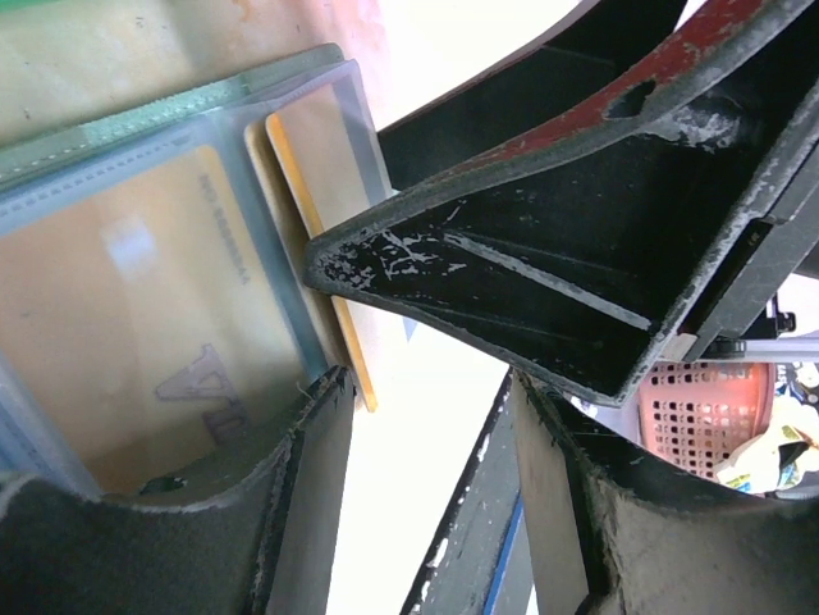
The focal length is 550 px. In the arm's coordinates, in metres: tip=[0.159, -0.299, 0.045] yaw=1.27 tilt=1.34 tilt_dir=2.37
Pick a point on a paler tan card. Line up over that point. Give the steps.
Paler tan card: at (118, 297)
Spot straight below the gripper: (431, 379)
Error right in the image: about -0.070 m
Error up in the image: about 0.012 m
Image right, in the arm's axes = (cos(yaw), sin(yaw)) = (cos(1.27), sin(1.27)) = (0.296, 0.955)
Image up, in the arm's axes = (-sin(yaw), cos(yaw)) = (-0.955, 0.296)
Move = error right * image right + error up * image up = -0.070 * (0.296, 0.955) + 0.012 * (-0.955, 0.296) = (-0.032, -0.063) m
Target = tip + move = (0.159, -0.299) + (-0.032, -0.063) = (0.127, -0.362) m
Length of the move = sqrt((-0.032)^2 + (-0.063)^2) = 0.071 m
Lined up already (within 0.02 m)? 0.071 >= 0.02, so no
